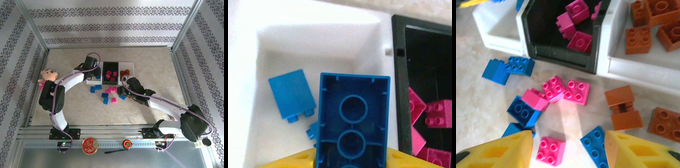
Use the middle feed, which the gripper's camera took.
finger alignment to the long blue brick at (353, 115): Right: 0 inches / up: 1 inch
